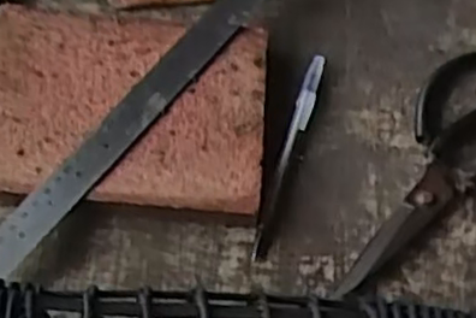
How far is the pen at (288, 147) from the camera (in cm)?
52.4
